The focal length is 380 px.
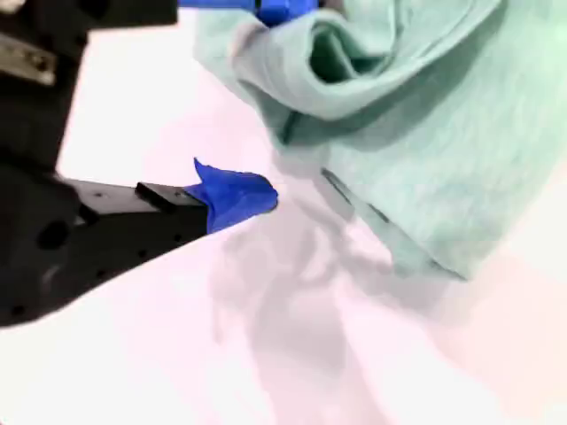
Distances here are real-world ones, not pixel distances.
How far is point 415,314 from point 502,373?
3.1cm

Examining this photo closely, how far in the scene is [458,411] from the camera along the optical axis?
0.133 m

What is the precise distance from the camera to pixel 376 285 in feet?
0.481

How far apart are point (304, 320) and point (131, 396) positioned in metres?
0.148

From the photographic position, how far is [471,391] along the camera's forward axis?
12.9 cm

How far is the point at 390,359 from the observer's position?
0.146m

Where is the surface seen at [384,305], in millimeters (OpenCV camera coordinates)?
(31, 42, 145)

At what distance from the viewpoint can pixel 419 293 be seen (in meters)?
0.137

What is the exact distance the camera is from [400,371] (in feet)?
0.470

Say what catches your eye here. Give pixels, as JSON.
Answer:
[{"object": "tshirt", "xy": [425, 134]}]

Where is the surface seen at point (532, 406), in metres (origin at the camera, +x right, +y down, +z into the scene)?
(0.070, 0.068, 0.120)

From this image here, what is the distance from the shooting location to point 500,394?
0.124 metres

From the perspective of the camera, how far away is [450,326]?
13.2cm

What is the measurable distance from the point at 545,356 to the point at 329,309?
0.244 ft
